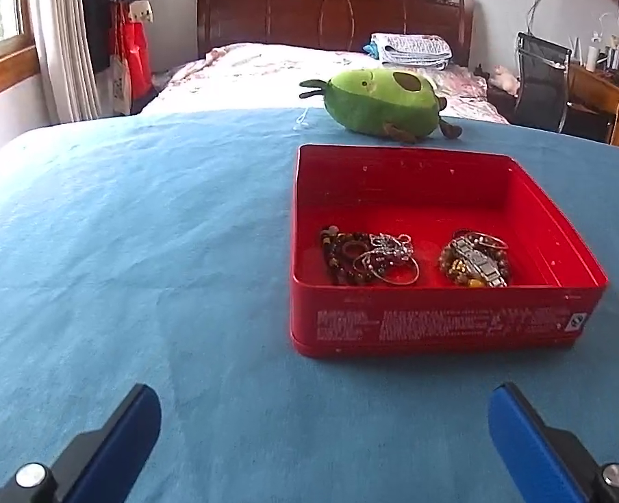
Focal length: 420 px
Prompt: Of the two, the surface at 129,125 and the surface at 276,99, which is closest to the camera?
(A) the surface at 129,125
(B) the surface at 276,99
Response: (A)

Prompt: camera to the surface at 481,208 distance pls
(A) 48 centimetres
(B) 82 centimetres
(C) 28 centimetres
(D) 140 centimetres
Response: (A)

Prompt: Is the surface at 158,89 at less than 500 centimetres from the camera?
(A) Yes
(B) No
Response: (A)

